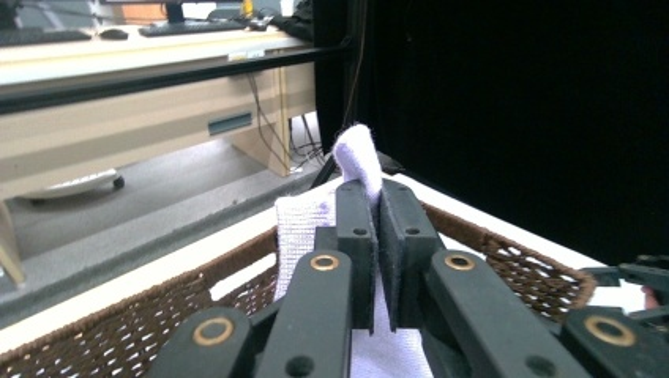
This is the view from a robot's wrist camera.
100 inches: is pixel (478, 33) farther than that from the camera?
No.

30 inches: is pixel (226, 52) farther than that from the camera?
Yes.

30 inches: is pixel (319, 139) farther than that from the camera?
Yes.

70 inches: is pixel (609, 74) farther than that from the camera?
No.

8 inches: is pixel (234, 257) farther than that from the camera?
Yes.

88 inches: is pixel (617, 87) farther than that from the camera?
No.

